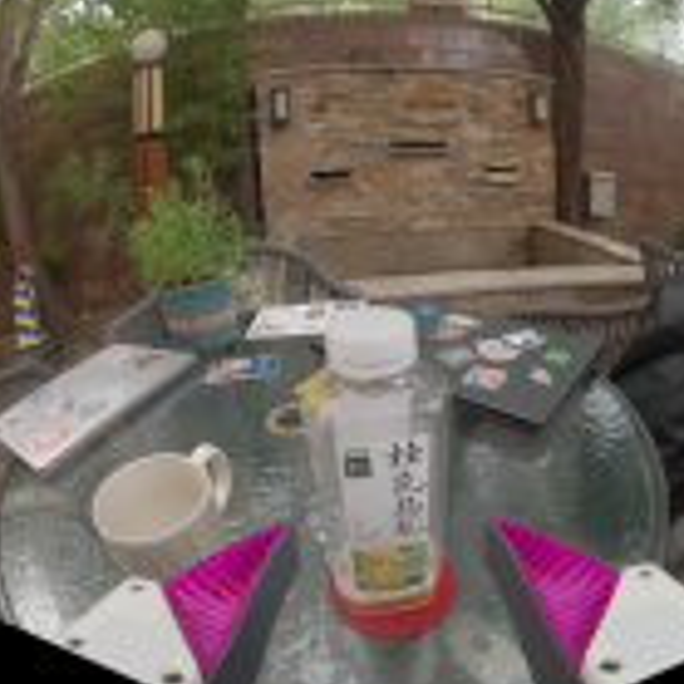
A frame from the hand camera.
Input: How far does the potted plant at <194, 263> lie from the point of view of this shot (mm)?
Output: 636
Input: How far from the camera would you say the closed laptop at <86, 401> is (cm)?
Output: 51.5
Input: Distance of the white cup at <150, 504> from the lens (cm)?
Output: 28.1
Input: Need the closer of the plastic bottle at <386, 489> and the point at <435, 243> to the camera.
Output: plastic bottle at <386, 489>
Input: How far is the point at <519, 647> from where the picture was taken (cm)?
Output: 19.7
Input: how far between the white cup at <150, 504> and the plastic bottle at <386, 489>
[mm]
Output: 201
